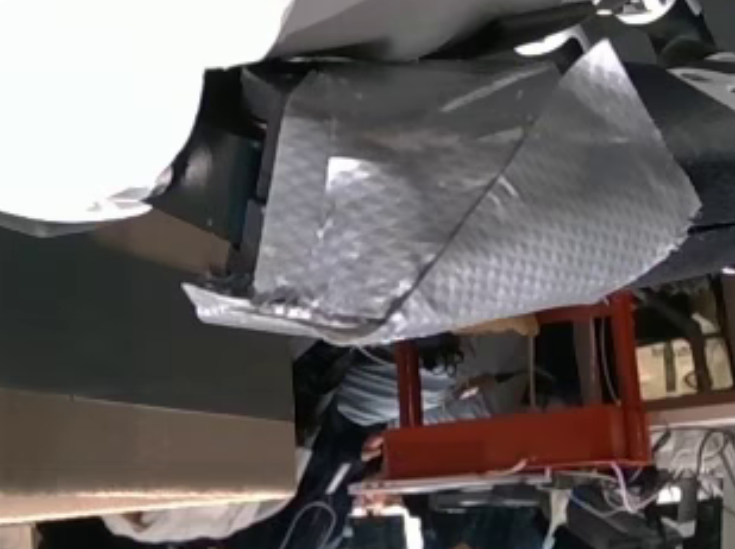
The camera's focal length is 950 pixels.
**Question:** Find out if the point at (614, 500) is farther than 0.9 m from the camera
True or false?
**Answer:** True.

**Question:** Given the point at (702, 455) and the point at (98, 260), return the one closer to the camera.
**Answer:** The point at (98, 260).

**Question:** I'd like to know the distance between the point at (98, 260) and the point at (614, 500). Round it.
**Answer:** 1.51 m.

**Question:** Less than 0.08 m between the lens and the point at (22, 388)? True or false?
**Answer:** False.

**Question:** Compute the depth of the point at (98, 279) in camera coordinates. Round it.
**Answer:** 0.19 m.

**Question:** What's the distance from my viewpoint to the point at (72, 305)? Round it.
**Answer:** 0.18 m.

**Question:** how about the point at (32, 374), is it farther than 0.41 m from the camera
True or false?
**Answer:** False.

